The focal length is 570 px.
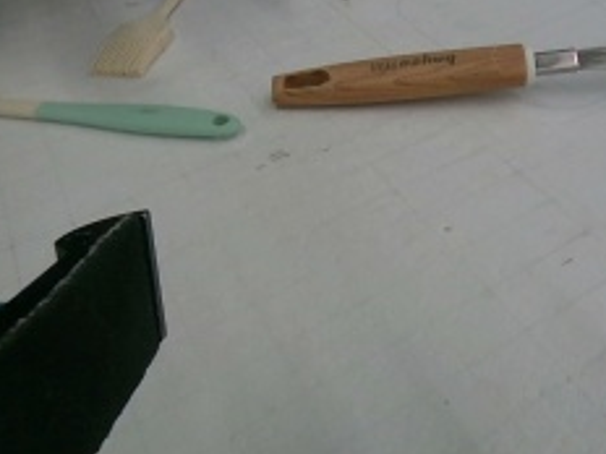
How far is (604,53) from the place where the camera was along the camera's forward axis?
0.829ft

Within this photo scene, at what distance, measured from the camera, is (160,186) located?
0.249m

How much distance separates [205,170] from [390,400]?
13.1cm

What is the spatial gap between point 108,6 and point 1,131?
12.4cm

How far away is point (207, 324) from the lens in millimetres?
199

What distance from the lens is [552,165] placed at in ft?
0.745

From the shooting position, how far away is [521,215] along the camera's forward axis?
0.695 ft

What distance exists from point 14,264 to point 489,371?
179mm

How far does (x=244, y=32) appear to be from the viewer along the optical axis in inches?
12.97

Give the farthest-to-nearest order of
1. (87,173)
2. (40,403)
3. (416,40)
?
1. (416,40)
2. (87,173)
3. (40,403)

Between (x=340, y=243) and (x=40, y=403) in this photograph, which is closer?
(x=40, y=403)

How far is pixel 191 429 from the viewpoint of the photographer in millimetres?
175

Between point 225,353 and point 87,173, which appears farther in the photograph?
point 87,173

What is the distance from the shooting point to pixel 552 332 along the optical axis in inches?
6.97

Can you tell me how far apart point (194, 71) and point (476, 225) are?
6.96 inches

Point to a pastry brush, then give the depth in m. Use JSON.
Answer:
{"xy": [163, 14], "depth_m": 0.348}

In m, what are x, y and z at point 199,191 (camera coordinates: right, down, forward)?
(-0.042, -0.015, 0.244)

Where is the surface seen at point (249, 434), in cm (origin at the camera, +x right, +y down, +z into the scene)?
(-1.5, 6.1, 17.1)
